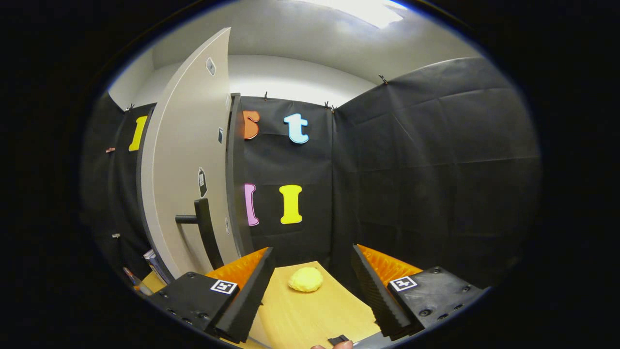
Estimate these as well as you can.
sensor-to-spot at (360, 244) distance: 92.1 centimeters.
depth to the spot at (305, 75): 125.7 centimeters.
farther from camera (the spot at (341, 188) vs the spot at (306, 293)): The spot at (341, 188).
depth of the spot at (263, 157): 98.6 centimeters.
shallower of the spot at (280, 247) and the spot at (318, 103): The spot at (280, 247).
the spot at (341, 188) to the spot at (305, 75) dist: 131.5 centimeters.
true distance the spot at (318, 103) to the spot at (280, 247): 140.0 centimeters.
